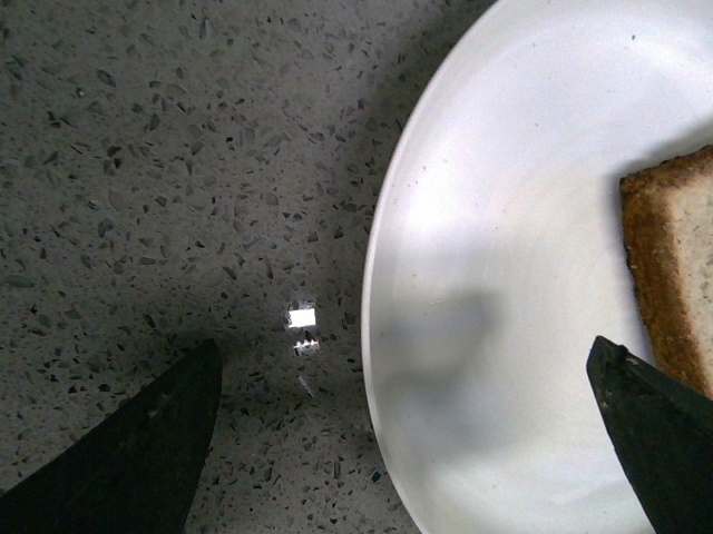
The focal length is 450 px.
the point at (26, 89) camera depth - 9 cm
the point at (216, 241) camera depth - 10 cm
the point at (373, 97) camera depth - 11 cm
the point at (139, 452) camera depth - 7 cm
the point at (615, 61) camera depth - 12 cm
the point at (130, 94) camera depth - 9 cm
